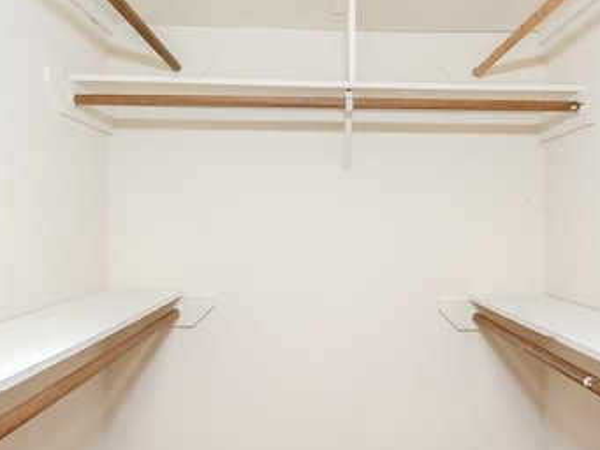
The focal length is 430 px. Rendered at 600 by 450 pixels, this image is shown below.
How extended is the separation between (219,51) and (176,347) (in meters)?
1.23

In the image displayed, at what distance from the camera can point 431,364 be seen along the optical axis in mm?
1794

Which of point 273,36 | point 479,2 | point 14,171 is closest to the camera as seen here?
point 14,171

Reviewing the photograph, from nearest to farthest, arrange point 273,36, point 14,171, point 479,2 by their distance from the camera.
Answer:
point 14,171 < point 479,2 < point 273,36

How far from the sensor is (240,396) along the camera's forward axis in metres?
1.83

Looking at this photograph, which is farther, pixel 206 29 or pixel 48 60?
pixel 206 29

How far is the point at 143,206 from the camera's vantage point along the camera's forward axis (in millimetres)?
1832

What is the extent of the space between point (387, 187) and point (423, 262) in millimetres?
348

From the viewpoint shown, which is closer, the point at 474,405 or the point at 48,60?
the point at 48,60

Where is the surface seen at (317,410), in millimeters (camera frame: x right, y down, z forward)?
(79, 767, 1818)

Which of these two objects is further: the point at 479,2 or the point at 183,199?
the point at 183,199

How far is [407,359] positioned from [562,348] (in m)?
0.58

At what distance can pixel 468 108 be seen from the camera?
57.4 inches

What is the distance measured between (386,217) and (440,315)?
1.54ft

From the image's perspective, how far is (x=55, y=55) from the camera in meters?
1.41

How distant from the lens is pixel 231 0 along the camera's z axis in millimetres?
1587

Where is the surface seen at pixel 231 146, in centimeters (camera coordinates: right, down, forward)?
(-28, -33, 181)

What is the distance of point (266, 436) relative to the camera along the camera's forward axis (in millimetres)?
1825

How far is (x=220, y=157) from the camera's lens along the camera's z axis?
71.5 inches

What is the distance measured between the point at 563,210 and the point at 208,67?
59.8 inches

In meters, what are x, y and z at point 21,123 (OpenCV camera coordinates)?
(-0.77, -0.28, 1.26)

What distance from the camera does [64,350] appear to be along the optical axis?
2.88 feet

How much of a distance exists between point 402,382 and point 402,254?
53 cm
